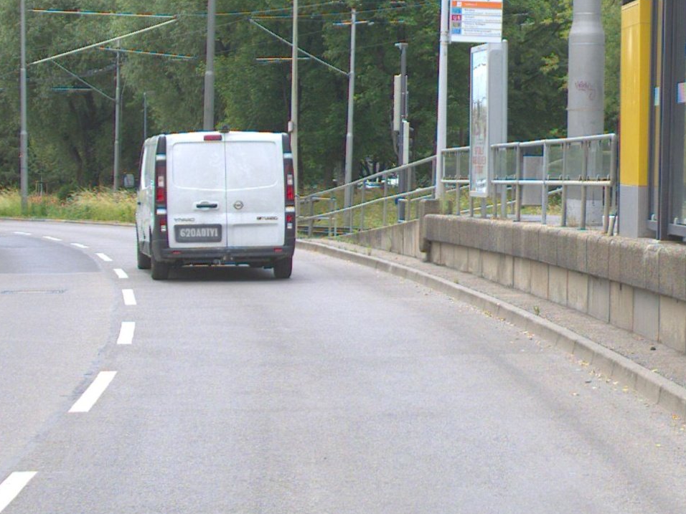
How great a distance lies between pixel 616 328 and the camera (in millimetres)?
21034

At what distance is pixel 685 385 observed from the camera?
15.9 meters

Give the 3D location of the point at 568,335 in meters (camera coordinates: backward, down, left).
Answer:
(-21.12, 0.68, -1.94)

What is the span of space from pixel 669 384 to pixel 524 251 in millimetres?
11442

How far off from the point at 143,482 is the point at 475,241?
63.1ft

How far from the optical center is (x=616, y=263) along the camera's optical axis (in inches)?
833

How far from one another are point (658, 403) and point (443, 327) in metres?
7.51

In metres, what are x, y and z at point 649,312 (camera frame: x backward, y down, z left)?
(-20.18, 0.46, -2.52)

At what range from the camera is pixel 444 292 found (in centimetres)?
2894

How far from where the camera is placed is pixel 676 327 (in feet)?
61.8

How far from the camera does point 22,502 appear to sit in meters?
11.4

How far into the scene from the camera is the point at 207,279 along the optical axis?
3218cm

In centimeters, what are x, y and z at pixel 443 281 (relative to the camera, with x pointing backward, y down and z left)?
(-3067, 30, -126)

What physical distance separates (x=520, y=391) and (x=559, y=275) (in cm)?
868

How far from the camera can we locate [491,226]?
29881 millimetres

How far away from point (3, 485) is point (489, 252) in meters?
18.9

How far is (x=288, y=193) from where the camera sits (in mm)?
31437
